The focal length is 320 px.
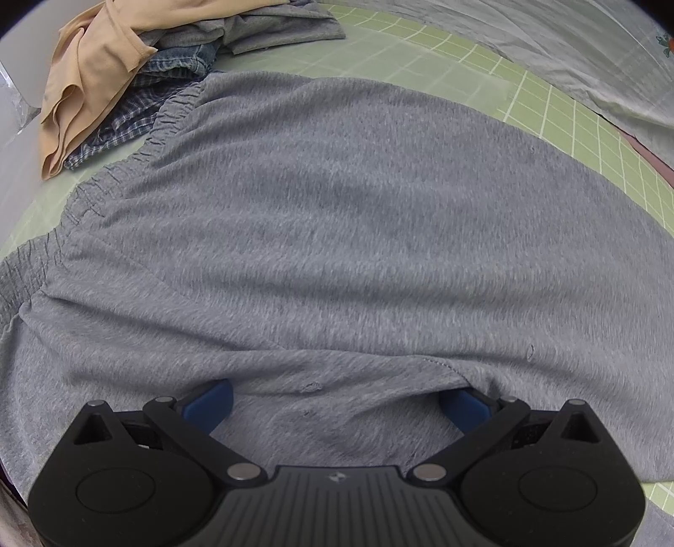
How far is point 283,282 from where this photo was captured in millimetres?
148

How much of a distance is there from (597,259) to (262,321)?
0.738 ft

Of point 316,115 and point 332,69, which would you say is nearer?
point 316,115

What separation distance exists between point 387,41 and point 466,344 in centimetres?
36.3

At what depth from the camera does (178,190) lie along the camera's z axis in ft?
0.57

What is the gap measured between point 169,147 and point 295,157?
0.304 ft

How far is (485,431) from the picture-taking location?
7.5 centimetres

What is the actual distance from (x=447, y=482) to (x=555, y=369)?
12.9 cm

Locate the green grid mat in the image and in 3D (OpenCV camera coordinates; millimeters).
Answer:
[560, 122], at (247, -205, 235)

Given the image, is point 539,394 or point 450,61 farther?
point 450,61

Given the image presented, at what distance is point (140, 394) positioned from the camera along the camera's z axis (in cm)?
12.9

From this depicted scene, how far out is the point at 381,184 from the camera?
17.1 cm

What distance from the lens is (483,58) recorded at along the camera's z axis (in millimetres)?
273

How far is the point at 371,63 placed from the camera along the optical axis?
0.25 m

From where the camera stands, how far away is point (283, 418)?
132 mm

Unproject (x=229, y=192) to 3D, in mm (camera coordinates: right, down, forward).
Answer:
(-66, -71, 176)

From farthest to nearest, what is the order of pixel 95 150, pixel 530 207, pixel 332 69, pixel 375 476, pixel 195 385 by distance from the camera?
1. pixel 332 69
2. pixel 95 150
3. pixel 530 207
4. pixel 195 385
5. pixel 375 476

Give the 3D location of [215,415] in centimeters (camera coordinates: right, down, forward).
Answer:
(-4.8, 4.2, 11.4)
